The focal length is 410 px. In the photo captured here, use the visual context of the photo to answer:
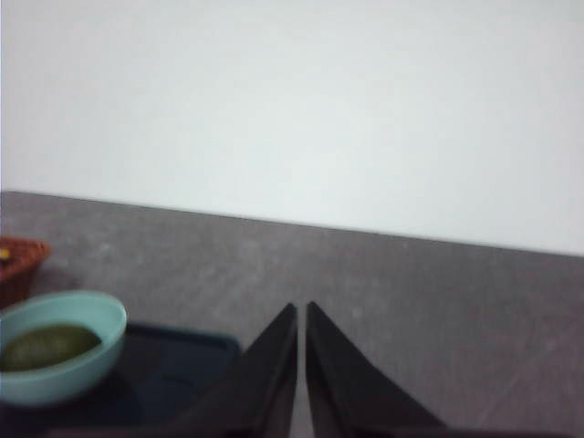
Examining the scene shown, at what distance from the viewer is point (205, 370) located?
1.290 feet

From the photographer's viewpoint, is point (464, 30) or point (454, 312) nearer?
point (454, 312)

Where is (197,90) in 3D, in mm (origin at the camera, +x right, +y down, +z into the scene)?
(-181, -226, 732)

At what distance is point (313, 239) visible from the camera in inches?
27.66

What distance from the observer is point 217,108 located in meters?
0.735

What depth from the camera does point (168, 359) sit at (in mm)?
407

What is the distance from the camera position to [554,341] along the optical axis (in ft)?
1.490

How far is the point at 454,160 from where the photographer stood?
0.668 meters

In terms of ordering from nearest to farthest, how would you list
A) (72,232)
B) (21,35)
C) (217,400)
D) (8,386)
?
(217,400), (8,386), (72,232), (21,35)

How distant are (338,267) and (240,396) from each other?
1.761ft

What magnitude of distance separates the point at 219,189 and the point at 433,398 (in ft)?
1.787

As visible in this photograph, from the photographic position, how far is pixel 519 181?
65.5 cm

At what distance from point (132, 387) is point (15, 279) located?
0.216 m

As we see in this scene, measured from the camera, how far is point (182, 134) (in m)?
0.769

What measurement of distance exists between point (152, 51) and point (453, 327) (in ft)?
2.148

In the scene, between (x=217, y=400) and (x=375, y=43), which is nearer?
(x=217, y=400)

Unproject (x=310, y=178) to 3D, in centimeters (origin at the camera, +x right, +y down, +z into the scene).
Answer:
(2.0, -7.1, 73.7)

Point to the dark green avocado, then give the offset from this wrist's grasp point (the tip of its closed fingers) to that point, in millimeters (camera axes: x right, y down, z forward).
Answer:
(48, 347), offset (-207, 77, 217)
